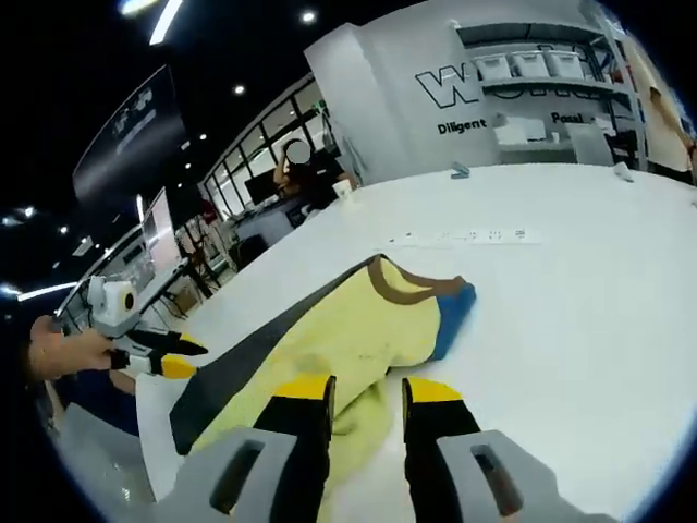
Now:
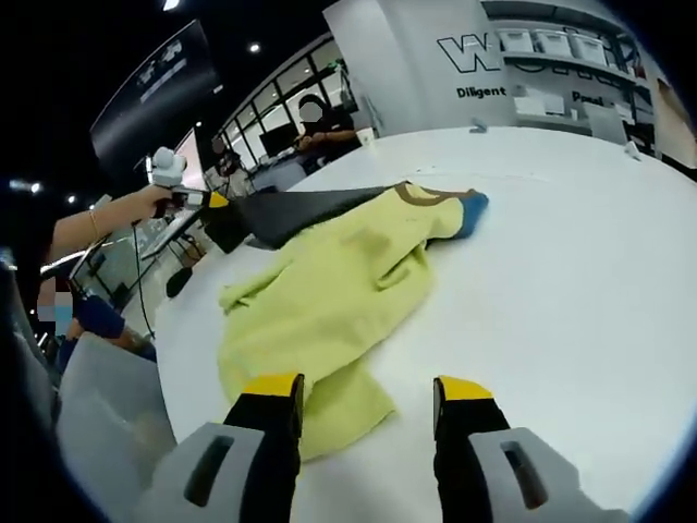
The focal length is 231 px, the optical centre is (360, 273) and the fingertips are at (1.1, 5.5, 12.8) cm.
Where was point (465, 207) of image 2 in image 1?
[443, 315]
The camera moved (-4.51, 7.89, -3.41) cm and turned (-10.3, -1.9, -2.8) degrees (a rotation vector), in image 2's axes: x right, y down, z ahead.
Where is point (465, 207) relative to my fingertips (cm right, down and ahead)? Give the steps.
Same point in image 1: (443, 315)
Lens distortion: too large to triangulate
Estimated depth ~ 24.4 cm
Right of the camera ~ 12.3 cm
Down from the camera ~ -7.8 cm
From the fingertips = (right, down, depth) - fingertips = (12.3, -7.8, 24.4) - (1.1, 5.5, 12.8) = (11.2, -13.3, 11.6) cm
Between the fingers? no
